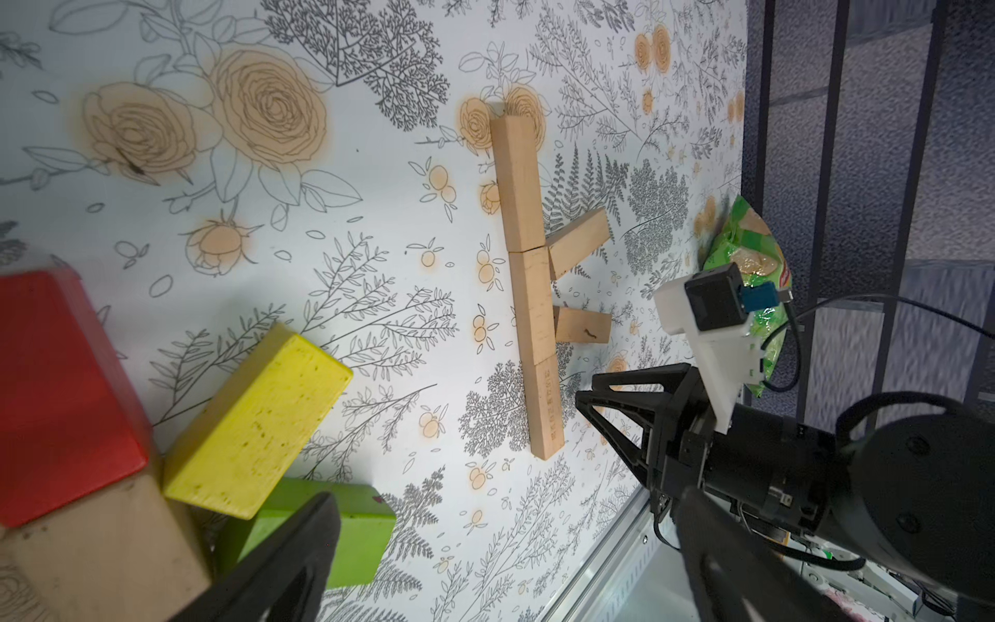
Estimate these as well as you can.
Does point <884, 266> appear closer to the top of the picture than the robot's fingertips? yep
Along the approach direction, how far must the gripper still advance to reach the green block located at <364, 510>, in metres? 0.040 m
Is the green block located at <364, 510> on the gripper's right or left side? left
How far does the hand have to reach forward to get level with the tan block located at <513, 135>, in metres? 0.166 m
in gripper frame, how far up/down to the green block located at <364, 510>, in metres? 0.060 m down
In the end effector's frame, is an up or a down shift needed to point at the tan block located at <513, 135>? up
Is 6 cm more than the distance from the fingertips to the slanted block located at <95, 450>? nope
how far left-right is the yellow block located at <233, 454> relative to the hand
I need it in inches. 3.6 in left
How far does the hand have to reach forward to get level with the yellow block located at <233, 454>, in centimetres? 2.3 cm
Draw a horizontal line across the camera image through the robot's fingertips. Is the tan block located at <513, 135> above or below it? above
